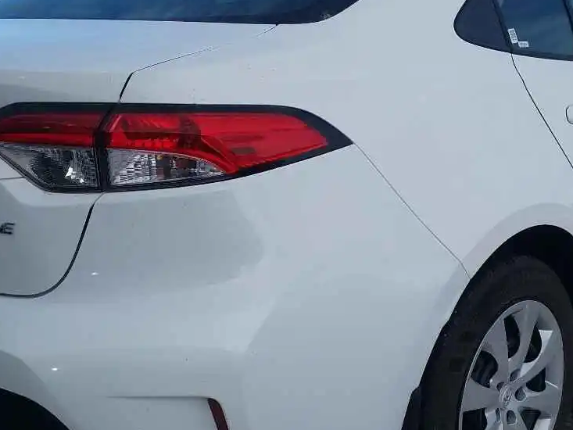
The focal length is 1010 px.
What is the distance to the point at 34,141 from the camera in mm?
1844

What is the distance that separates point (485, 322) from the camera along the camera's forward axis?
7.31 feet

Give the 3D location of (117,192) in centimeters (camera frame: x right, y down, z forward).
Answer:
(-30, -4, 181)

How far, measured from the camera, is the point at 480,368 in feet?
7.62

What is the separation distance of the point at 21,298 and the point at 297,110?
62 centimetres

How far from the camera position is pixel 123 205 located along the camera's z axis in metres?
1.81

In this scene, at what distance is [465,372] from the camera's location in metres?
2.20

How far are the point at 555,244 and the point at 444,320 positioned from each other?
51 cm

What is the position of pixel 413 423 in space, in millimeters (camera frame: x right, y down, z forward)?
(271, 443, 2115)

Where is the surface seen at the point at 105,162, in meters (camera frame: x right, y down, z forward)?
(-0.32, -0.09, 1.81)

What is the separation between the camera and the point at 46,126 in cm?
183

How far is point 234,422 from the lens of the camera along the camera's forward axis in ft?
6.03

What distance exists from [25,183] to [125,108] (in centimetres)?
23

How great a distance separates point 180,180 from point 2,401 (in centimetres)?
54

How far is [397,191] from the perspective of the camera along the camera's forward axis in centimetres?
201

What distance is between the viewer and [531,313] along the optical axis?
241 centimetres
